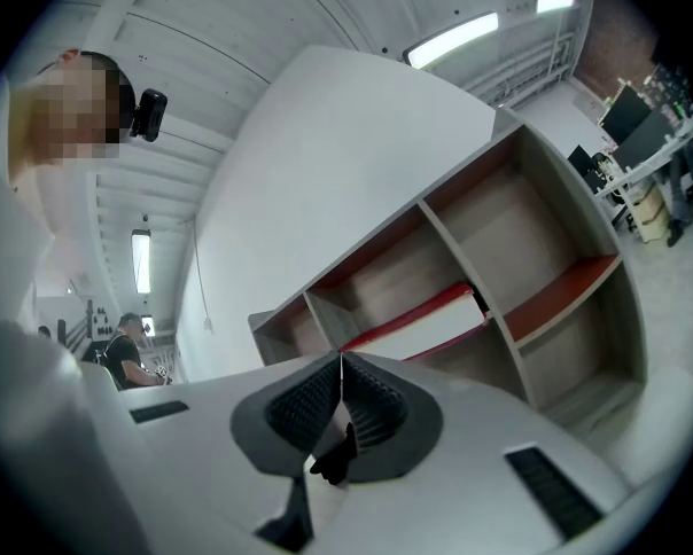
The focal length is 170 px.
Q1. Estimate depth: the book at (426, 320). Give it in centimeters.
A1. 23.1cm

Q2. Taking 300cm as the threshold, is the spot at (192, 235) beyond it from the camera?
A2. Nope

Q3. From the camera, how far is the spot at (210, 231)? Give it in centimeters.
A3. 117.0cm

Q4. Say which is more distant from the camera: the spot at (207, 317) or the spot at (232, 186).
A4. The spot at (207, 317)

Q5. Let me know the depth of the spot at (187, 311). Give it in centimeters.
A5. 173.3cm

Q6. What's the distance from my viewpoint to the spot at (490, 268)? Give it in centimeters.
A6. 30.4cm

